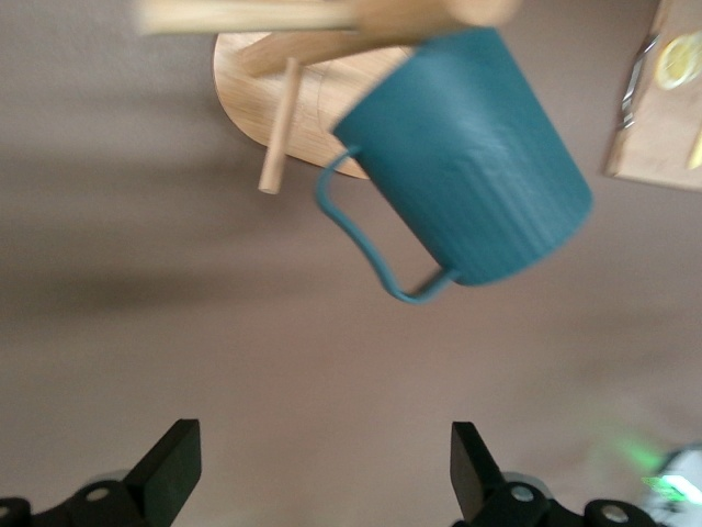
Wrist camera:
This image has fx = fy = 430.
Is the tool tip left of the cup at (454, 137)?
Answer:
Yes.
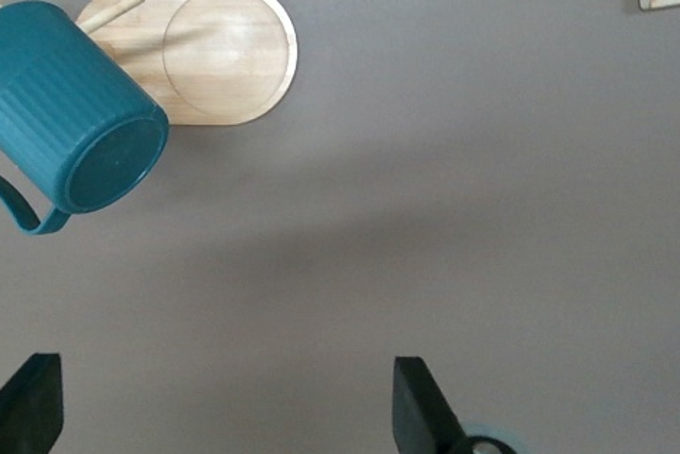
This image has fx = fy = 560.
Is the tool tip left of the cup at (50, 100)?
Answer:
No.
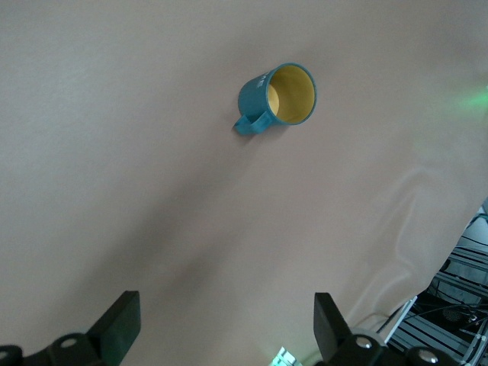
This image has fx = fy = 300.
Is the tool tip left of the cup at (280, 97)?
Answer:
Yes.
